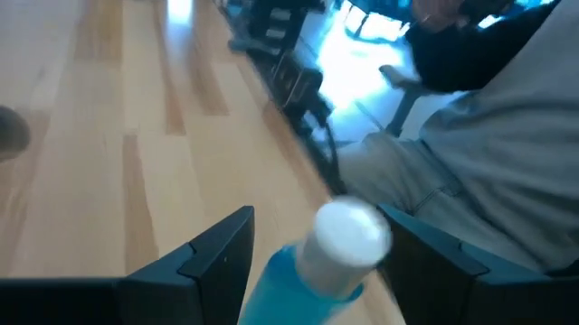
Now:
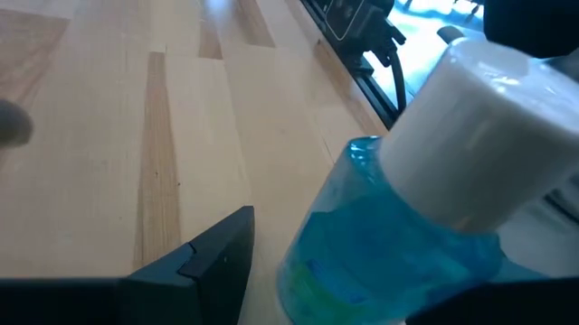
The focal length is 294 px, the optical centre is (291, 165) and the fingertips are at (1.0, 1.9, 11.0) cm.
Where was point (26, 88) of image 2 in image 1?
[22, 186]
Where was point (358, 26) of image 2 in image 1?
[297, 96]
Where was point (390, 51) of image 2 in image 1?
[322, 117]
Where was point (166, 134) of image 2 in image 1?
[143, 213]
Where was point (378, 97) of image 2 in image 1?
[316, 152]
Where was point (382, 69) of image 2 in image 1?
[319, 128]
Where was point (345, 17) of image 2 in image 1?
[286, 89]
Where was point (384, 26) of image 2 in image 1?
[316, 98]
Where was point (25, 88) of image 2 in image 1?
[21, 187]
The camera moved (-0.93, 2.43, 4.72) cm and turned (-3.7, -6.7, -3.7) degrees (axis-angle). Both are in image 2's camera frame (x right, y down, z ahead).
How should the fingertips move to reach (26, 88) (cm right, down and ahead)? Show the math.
In image 1: (22, 186)
Lens distortion: small
Corrected for the turn = (22, 186) rotated by (3.7, 6.7, 3.7) degrees = (79, 151)
Disparity in y = 151 - 88 = 63 px
Pixels from centre = 151 - 165 = -14 px
Depth = (focal length * move down - pixels from centre * move ahead) / disparity = (294 * 2.43 - (-14) * 4.72) / 63 = (714.42 - (-66.08)) / 63 = 780.5 / 63 = 12.4 cm
Right of the camera = (x - centre x) * depth / focal length = (26 - 291) * 12.4 / 294 = -11.2 cm
Down from the camera = (y - centre y) * depth / focal length = (88 - 165) * 12.4 / 294 = -3.2 cm
Offset = (right, down, depth) - fingertips = (-11.2, -3.2, 12.4) - (1.0, 1.9, 11.0) = (-12.2, -5.1, 1.4) cm
Between the fingers? no
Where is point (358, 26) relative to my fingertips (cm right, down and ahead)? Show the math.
In image 1: (297, 96)
Lens distortion: small
Corrected for the turn = (297, 96) rotated by (3.7, 6.7, 3.7) degrees = (337, 76)
Disparity in y = 76 - 26 = 50 px
Pixels from centre = 76 - 165 = -89 px
Depth = (focal length * move down - pixels from centre * move ahead) / disparity = (294 * 2.43 - (-89) * 4.72) / 50 = (714.42 - (-420.08)) / 50 = 1134.5 / 50 = 22.7 cm
Right of the camera = (x - centre x) * depth / focal length = (358 - 291) * 22.7 / 294 = 5.2 cm
Down from the camera = (y - centre y) * depth / focal length = (26 - 165) * 22.7 / 294 = -10.7 cm
Offset = (right, down, depth) - fingertips = (5.2, -10.7, 22.7) - (1.0, 1.9, 11.0) = (4.2, -12.6, 11.7) cm
Between the fingers? no
